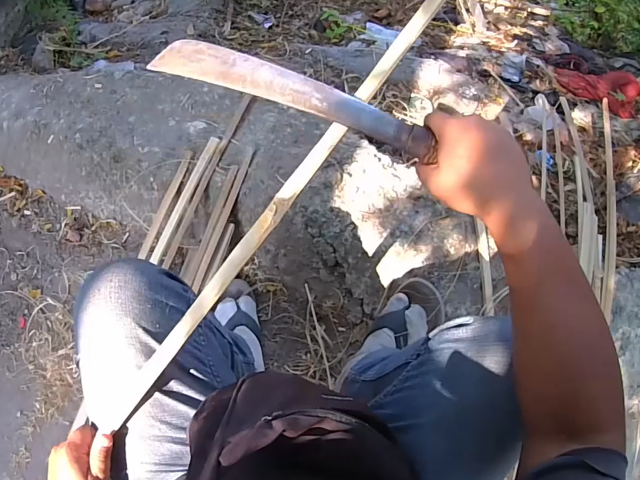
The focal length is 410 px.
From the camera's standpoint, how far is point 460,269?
2.477ft

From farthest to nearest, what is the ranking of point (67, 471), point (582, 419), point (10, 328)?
point (10, 328) → point (67, 471) → point (582, 419)

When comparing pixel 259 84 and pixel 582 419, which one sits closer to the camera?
pixel 582 419

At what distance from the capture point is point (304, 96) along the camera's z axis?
37.5cm

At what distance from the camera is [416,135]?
0.382 meters

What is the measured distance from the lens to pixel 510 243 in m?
0.320

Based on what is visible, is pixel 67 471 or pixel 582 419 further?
pixel 67 471

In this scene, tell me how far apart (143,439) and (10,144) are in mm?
935

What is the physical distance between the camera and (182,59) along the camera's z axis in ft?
1.188

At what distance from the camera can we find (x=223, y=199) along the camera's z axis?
800 mm

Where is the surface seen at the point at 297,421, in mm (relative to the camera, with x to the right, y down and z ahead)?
(-13, 137, 288)

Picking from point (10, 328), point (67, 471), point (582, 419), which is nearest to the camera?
point (582, 419)

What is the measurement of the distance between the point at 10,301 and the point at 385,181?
0.898 metres

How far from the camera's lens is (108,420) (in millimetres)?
359

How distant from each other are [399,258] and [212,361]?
43.8 cm

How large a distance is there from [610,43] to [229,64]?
189.1 centimetres

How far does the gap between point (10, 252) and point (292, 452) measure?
880mm

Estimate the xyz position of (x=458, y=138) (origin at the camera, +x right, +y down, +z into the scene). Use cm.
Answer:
(13.0, -9.3, 35.4)

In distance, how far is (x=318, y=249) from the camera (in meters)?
0.800

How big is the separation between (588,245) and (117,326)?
802 millimetres

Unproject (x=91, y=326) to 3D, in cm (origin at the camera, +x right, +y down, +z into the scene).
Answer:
(-23.8, 9.1, 37.3)

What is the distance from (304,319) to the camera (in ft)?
2.645
